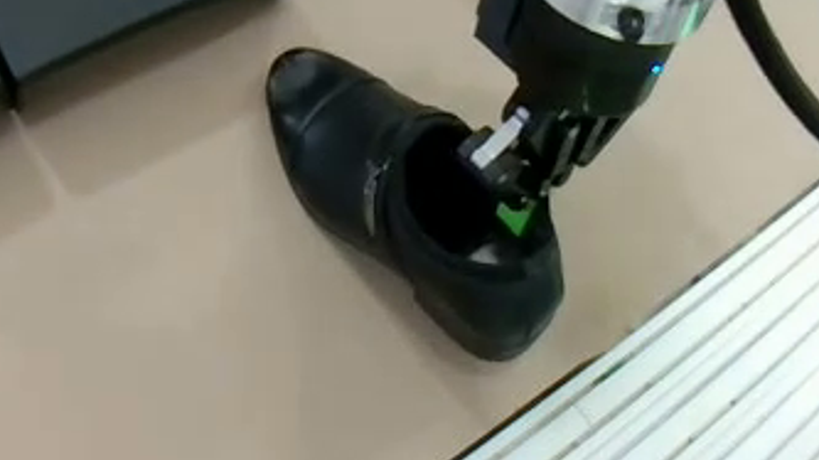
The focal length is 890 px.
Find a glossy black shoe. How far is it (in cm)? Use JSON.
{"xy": [377, 175], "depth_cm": 51.1}
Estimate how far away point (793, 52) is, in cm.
73.5
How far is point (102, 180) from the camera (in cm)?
57.5
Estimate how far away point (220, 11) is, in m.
0.636
